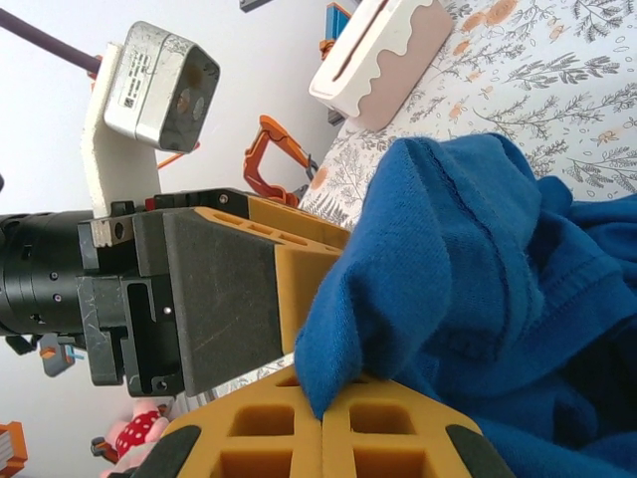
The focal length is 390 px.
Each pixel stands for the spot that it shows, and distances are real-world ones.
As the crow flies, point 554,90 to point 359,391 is 15.1 inches.
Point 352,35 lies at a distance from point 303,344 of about 22.7 inches.
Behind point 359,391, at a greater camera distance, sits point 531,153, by 10.6 inches.
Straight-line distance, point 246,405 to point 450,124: 17.2 inches.
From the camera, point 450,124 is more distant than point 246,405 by 14.7 inches.
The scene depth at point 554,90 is 13.9 inches.
